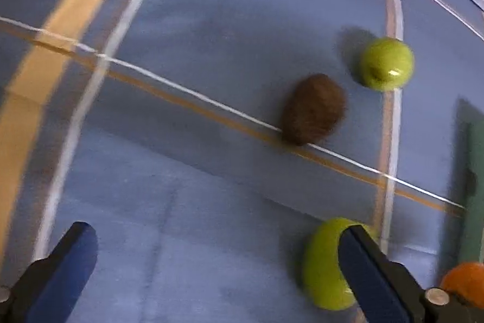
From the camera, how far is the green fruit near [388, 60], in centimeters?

19.7 centimeters.

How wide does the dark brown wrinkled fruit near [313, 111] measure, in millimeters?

31 millimeters.

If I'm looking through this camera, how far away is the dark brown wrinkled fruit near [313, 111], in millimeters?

177 millimeters.

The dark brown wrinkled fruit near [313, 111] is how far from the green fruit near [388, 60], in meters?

0.075 meters.

